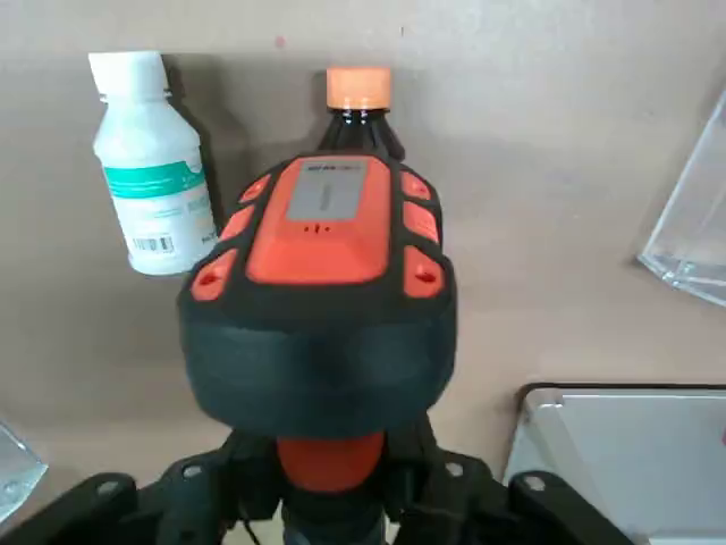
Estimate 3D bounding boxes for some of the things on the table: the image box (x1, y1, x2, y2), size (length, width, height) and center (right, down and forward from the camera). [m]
white plastic bottle: [88, 51, 217, 275]; [0.096, 0.041, 0.043]; [-0.097, -0.053, 0.211] m

